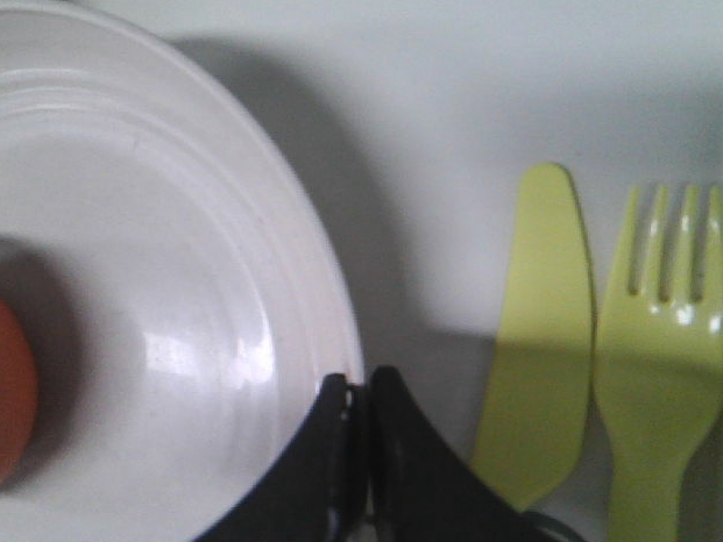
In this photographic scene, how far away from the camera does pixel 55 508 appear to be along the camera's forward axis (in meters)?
0.150

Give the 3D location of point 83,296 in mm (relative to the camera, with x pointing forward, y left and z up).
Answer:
(146, 71, -6)

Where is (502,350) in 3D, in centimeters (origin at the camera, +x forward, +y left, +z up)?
(13.3, -3.2, -1.8)

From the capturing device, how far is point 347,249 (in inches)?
6.06

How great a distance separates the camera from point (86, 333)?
147 mm

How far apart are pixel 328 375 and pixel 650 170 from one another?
85 mm

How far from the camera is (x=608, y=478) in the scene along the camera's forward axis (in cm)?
12.2

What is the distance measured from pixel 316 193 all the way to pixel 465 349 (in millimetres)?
59

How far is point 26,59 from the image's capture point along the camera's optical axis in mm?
136

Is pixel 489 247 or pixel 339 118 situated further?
pixel 339 118

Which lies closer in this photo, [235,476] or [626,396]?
[626,396]

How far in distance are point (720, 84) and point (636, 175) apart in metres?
0.027

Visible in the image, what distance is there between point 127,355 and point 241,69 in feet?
0.301

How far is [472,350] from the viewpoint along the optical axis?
0.138 meters

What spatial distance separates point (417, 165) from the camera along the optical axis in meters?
0.152

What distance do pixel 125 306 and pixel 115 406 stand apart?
26 mm

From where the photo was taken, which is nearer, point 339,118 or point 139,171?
point 139,171

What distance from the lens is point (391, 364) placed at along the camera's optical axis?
0.473 ft

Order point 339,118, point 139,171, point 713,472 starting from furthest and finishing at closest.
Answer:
point 339,118 > point 139,171 > point 713,472

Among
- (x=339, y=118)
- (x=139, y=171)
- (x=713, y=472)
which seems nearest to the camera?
(x=713, y=472)

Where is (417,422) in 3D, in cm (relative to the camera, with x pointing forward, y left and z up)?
(9.1, -0.9, -2.4)

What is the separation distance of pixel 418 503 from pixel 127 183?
107 millimetres

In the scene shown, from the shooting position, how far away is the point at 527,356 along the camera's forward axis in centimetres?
13.0
